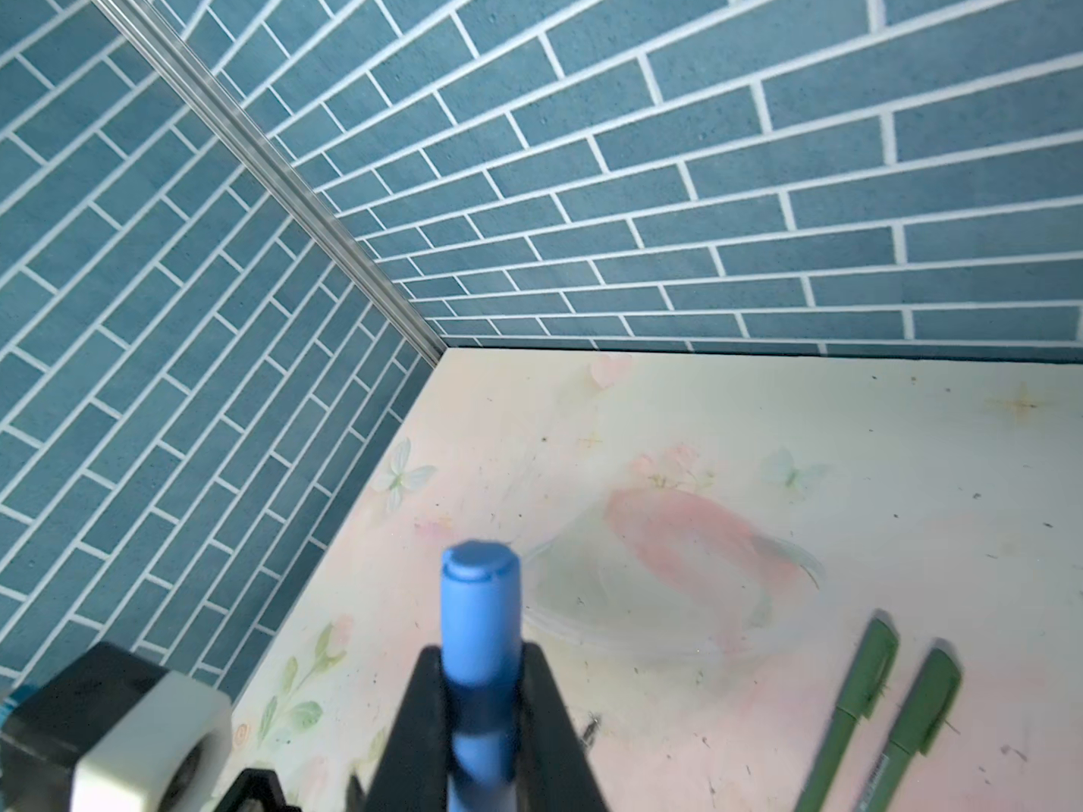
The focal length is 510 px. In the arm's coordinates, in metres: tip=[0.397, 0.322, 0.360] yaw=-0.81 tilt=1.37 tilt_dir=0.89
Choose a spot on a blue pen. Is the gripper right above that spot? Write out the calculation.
Blue pen: pixel (480, 563)
Where the gripper would land: below the picture
Offset right in the picture ≈ 0.018 m
Offset up in the picture ≈ 0.004 m
Picture right, in the arm's axes = (cos(yaw), sin(yaw)) = (cos(-0.81), sin(-0.81)) = (0.689, -0.724)
Picture up, in the arm's axes = (-sin(yaw), cos(yaw)) = (0.724, 0.689)
Move = offset right × picture right + offset up × picture up = 0.018 × (0.689, -0.724) + 0.004 × (0.724, 0.689) = (0.015, -0.010) m
New position = tip + move = (0.397, 0.322) + (0.015, -0.010) = (0.412, 0.312) m
Distance to move = √(0.015² + (-0.010)²) = 0.018 m
Lined up (within 0.02 m)? 0.018 < 0.02, so yes
